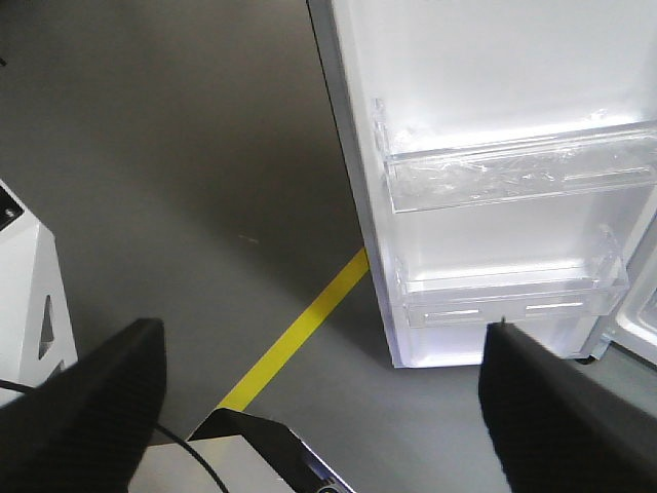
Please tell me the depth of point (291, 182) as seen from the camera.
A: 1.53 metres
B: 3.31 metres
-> A
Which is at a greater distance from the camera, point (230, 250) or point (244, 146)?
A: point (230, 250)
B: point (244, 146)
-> B
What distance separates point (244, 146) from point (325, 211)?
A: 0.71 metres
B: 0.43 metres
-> B
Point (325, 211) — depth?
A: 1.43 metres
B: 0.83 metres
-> A
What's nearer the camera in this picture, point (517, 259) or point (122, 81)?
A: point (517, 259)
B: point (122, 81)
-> A
